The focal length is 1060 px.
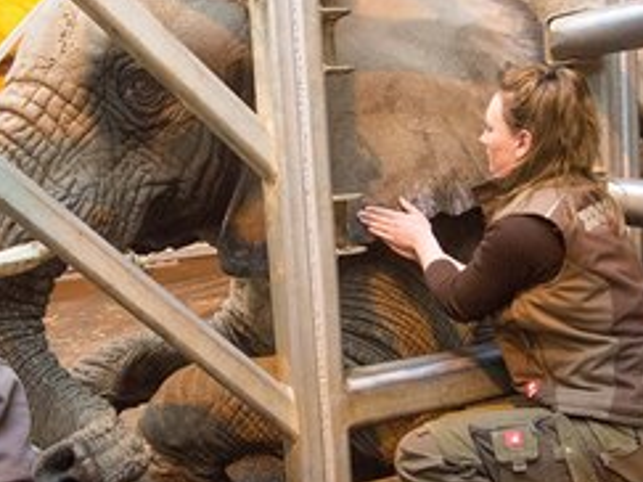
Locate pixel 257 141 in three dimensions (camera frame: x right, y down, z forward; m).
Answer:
(-0.16, -0.24, 2.66)

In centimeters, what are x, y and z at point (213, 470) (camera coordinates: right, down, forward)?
(-35, 75, 339)

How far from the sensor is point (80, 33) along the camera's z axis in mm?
3120

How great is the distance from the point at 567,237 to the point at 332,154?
0.78 meters

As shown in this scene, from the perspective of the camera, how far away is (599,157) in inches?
126

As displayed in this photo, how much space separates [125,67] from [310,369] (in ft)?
3.50

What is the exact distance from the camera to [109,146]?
3143mm

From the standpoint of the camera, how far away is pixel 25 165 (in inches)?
119

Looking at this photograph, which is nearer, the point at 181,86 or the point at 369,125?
the point at 181,86

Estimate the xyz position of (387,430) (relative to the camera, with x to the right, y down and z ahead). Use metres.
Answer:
(0.21, 0.59, 3.28)

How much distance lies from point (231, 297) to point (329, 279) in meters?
1.76

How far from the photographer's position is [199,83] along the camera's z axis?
2.56 m

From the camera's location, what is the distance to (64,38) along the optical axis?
3.14 meters

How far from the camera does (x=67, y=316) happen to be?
886cm

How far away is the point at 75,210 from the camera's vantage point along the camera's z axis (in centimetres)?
305

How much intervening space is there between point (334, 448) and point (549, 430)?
0.58m

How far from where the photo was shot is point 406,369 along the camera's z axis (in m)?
2.98

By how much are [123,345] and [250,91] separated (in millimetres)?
1341

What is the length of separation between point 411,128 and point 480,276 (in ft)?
2.38

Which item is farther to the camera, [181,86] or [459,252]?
[459,252]

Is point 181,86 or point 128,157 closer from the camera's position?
point 181,86
